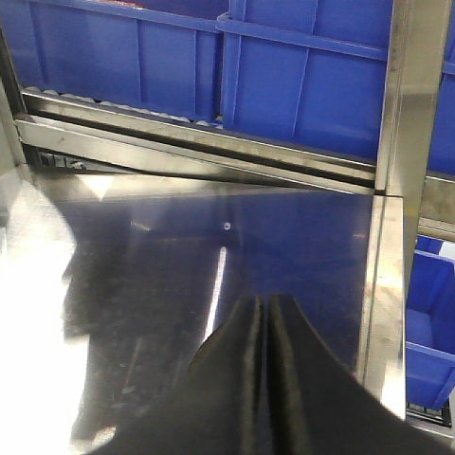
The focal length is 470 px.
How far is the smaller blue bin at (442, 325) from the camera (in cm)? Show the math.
Real size ≈ 38.4 cm
Edges: (442, 258), (442, 405)
Apparent size = 405 - 258 = 147 px
Distance from the camera = focal length * real size / apparent size = 470 * 38.4 / 147 = 122.8 cm
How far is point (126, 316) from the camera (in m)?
0.450
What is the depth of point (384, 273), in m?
0.502
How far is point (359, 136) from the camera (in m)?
0.715
